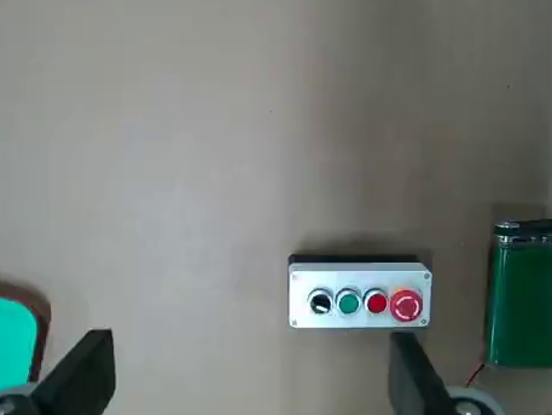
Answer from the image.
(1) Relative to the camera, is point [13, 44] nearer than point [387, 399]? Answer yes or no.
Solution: yes
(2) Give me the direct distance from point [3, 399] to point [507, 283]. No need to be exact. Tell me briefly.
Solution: Looks like 580mm.
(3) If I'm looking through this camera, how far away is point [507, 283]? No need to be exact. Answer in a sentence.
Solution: I'd estimate 569mm.
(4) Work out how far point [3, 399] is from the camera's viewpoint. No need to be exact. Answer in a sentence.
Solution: Its depth is about 102mm.
